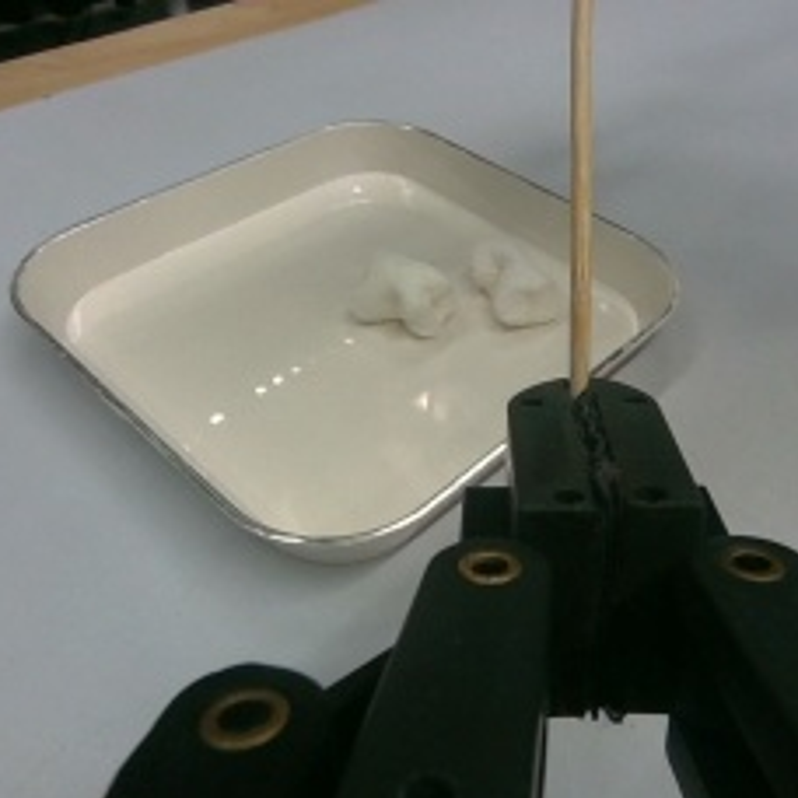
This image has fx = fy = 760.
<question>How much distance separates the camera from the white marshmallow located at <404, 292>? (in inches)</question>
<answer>It's roughly 9.0 in from the lens.</answer>
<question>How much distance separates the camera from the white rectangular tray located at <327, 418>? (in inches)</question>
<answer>It's roughly 8.0 in from the lens.</answer>
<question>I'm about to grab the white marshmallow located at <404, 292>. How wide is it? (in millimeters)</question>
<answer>Somewhere near 28 mm.</answer>
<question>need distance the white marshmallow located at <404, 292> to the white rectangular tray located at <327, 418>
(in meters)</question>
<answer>~0.049 m</answer>
